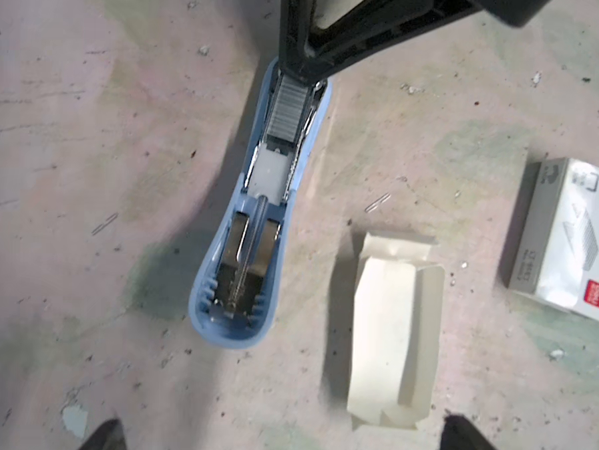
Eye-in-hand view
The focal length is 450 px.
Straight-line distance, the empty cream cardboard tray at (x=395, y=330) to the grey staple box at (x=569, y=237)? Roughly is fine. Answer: 8 centimetres
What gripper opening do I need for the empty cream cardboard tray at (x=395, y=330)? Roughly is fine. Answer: 3 centimetres
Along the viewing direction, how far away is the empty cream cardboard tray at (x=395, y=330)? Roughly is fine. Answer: 18 centimetres
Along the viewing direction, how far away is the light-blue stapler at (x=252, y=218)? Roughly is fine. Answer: 17 centimetres
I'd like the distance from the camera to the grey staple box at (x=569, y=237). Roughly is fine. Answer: 18 centimetres
